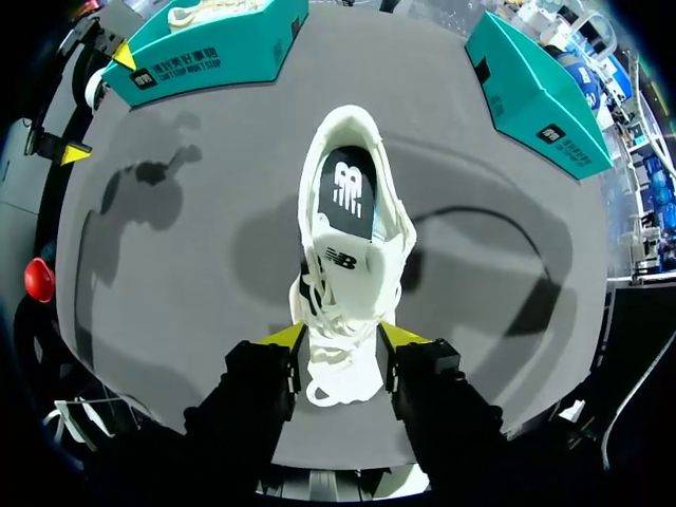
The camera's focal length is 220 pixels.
Q: what depth is the point at (477, 214) at
[m] Reply in plain English.
A: 0.281 metres.
Q: Please compute the straight-line distance between the point at (430, 101) and the point at (251, 242). [m] Reply in plain English.
A: Around 0.350 metres.
Q: What's the depth to the point at (447, 235)? [m] Reply in plain English.
A: The point at (447, 235) sits about 0.274 metres away.
Q: How far is the point at (370, 100) from where the picture was taken? [m] Reply in plain English.
A: 0.287 metres.
Q: Which has more distance from the camera: the point at (430, 101) or the point at (213, 198)? Reply in plain English.
A: The point at (430, 101).
Q: Camera-to-point at (251, 242) range? [m] Reply in plain English.
A: 0.255 metres, roughly.
Q: What's the depth of the point at (400, 99) in this frame? [m] Reply in plain English.
A: Looks like 0.292 metres.
